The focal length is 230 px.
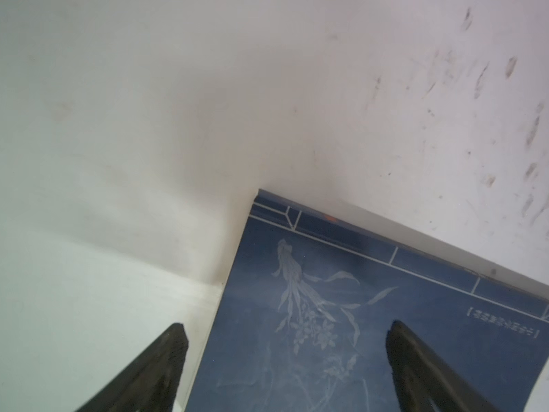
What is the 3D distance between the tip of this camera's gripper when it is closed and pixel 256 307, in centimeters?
1.8

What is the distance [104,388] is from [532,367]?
20.7 cm

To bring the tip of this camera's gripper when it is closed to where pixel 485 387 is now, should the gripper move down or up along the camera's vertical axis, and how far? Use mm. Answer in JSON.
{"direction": "down", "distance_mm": 47}

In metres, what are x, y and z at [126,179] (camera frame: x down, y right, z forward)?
(-0.011, -0.065, 0.106)

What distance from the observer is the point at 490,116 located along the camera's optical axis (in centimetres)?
10.2

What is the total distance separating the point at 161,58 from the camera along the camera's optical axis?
95 mm

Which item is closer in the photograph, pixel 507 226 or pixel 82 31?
pixel 82 31

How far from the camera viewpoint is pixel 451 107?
0.10 m

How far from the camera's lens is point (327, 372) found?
113mm

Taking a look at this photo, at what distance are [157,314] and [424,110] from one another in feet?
0.52

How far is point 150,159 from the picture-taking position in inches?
4.11

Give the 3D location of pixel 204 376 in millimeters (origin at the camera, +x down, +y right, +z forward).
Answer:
(72, -31, 108)

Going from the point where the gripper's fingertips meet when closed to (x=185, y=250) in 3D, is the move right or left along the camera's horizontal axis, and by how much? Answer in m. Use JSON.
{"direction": "left", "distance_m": 0.049}

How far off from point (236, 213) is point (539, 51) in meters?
0.15

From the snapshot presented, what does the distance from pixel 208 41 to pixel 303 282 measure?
0.338 feet

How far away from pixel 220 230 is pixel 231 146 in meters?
0.04

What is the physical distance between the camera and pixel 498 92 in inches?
3.93

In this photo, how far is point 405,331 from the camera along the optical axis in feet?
0.27

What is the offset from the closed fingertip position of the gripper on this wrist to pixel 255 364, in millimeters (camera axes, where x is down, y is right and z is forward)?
(20, -15, 14)

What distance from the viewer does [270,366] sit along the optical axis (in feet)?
0.36

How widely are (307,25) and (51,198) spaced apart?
0.13m

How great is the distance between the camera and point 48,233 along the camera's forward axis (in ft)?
0.36

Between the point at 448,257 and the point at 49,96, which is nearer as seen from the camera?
the point at 49,96

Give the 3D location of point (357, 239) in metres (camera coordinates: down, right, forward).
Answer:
(0.014, 0.038, 0.103)
